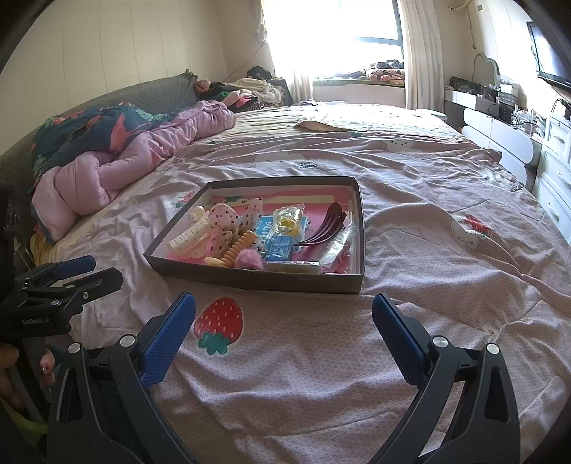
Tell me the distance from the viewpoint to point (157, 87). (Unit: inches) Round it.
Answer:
Approximately 56 inches.
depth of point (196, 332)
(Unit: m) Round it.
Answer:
About 0.21 meters from the camera.
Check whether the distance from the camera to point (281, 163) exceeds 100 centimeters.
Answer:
no
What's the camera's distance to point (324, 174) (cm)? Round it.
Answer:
I'd say 47 centimeters.
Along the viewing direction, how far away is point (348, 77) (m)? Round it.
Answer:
2.20 meters from the camera.
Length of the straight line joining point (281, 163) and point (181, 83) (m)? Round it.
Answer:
It comes to 2.01 meters.
